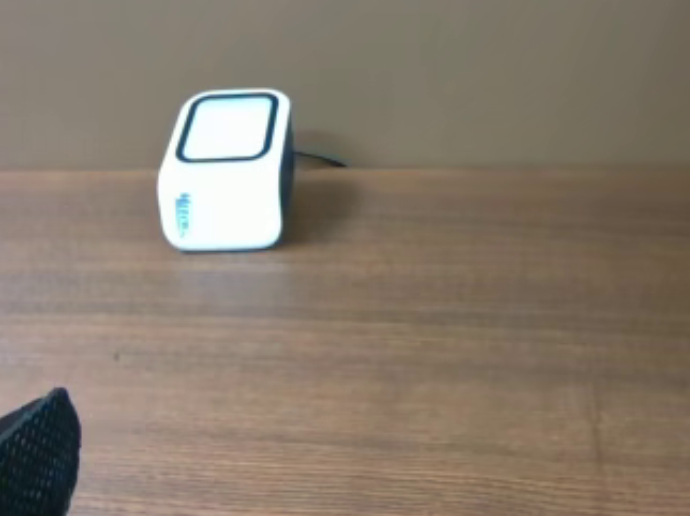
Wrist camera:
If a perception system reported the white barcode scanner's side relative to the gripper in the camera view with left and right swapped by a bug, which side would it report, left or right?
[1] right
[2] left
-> 1
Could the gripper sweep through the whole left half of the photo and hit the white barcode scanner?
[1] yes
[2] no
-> 1
